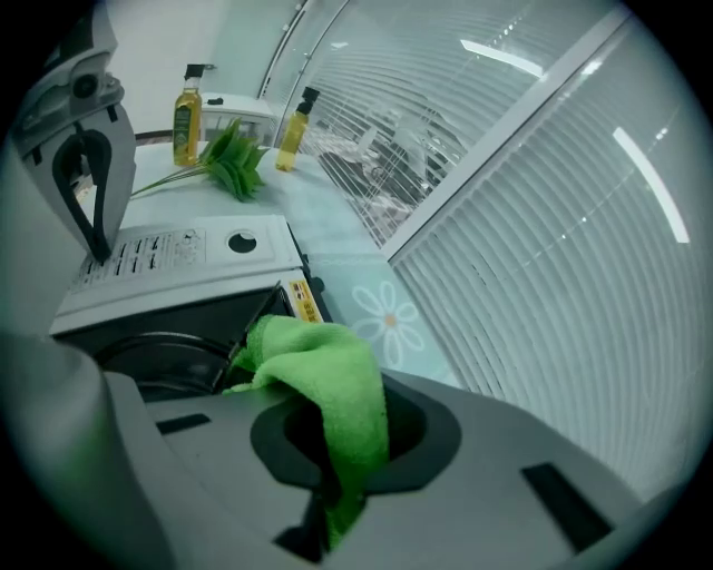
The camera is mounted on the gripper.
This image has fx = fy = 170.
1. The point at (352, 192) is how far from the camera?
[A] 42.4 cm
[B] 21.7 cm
A
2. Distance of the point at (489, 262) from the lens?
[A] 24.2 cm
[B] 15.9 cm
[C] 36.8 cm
A
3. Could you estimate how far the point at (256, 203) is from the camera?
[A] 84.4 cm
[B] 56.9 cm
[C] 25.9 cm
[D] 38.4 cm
C
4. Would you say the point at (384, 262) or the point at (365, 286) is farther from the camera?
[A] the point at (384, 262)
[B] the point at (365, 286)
A
